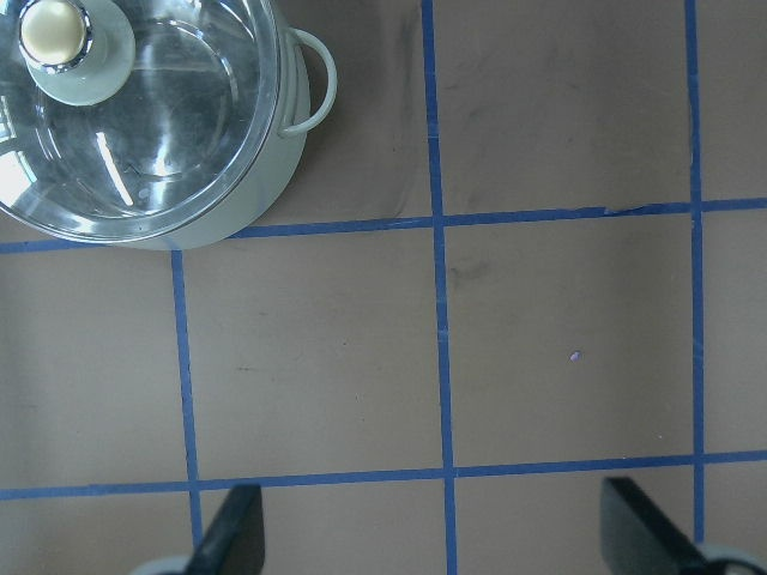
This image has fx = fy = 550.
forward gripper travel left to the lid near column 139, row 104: 30 centimetres
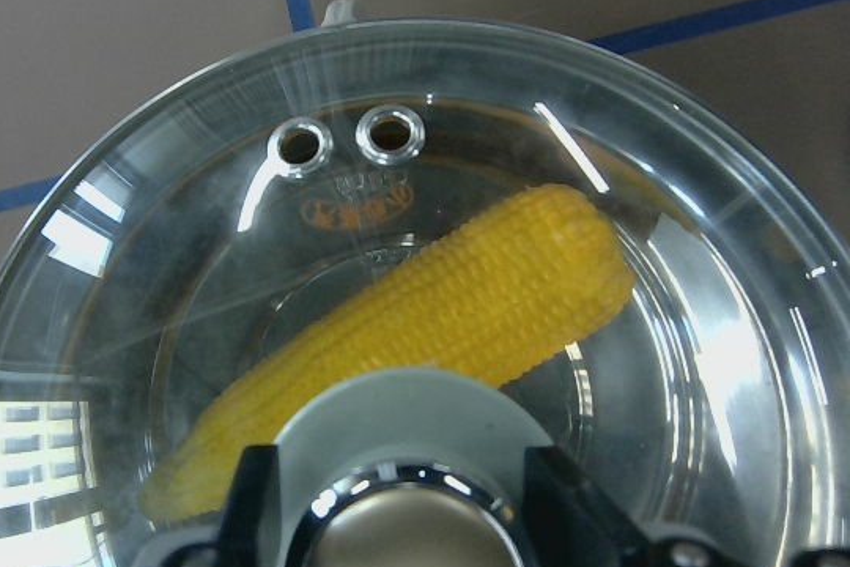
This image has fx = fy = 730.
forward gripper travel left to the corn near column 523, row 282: 6 centimetres
